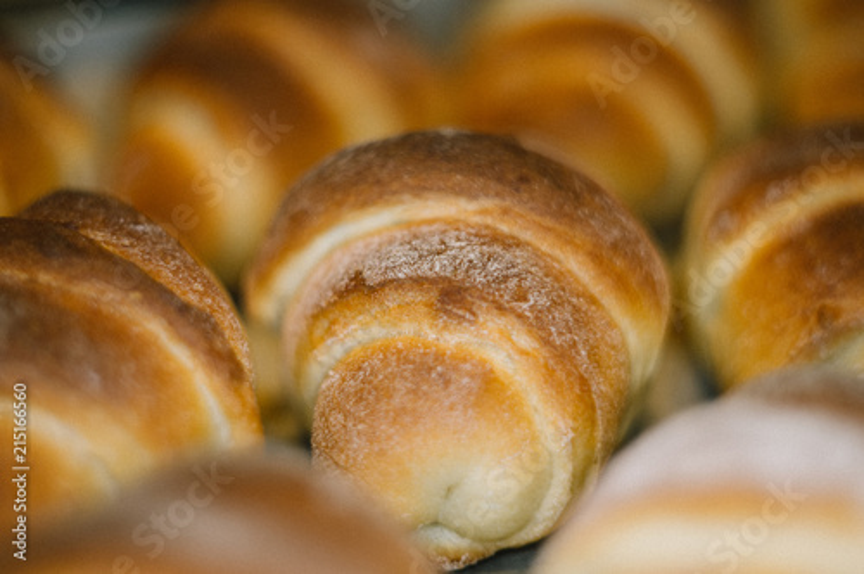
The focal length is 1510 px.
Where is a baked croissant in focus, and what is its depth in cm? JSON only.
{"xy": [458, 331], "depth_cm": 26.5}
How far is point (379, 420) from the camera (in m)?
0.262
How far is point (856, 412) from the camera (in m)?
0.229
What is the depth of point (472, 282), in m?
0.268
